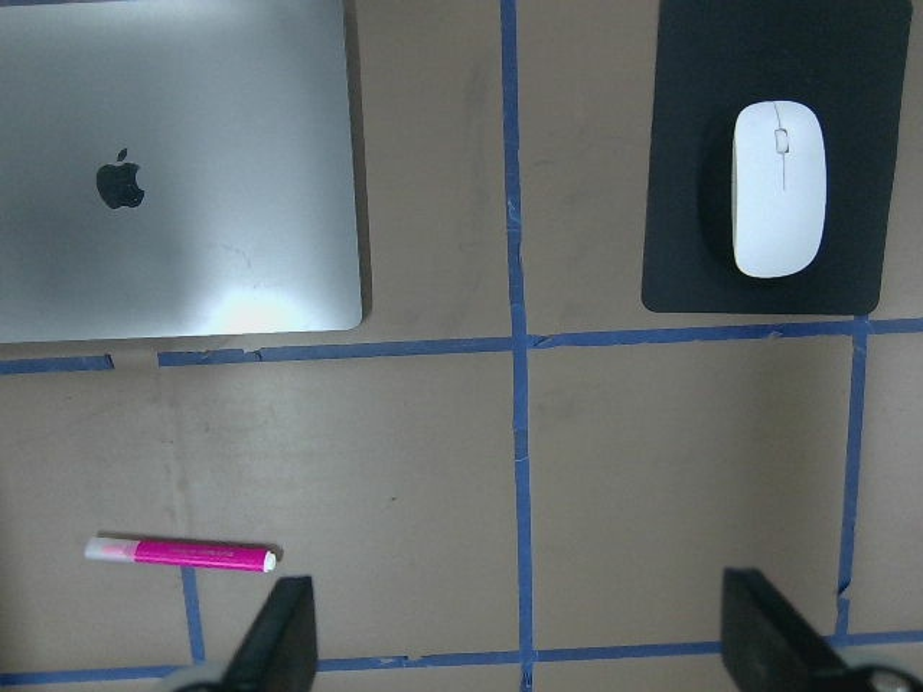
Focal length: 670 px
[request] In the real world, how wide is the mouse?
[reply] The mouse: about 60 millimeters.
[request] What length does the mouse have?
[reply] Estimated 112 millimeters.
